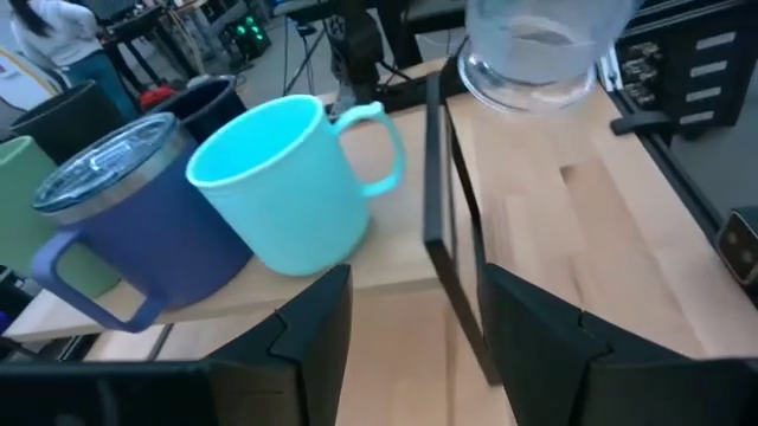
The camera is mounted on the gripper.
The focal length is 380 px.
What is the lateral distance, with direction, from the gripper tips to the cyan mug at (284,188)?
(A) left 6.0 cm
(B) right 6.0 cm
(A) left 6.0 cm
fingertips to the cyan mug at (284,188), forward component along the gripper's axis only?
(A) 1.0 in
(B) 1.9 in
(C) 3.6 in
(C) 3.6 in
